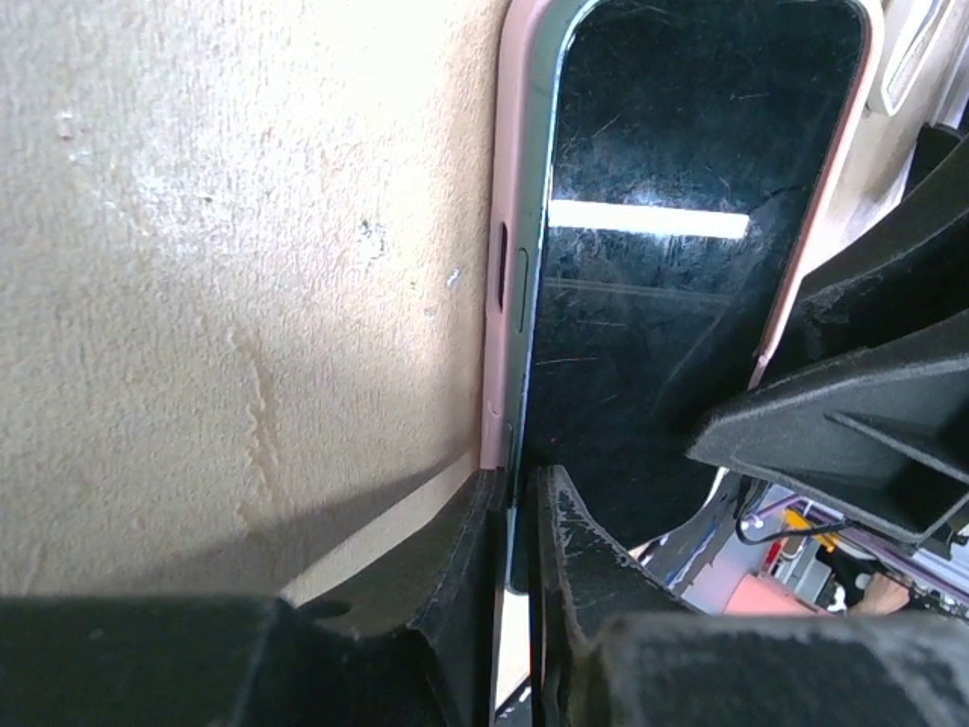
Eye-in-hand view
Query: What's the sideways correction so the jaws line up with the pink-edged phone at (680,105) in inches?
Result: right 1.2 inches
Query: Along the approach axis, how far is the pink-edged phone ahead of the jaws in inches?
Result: 1.3 inches
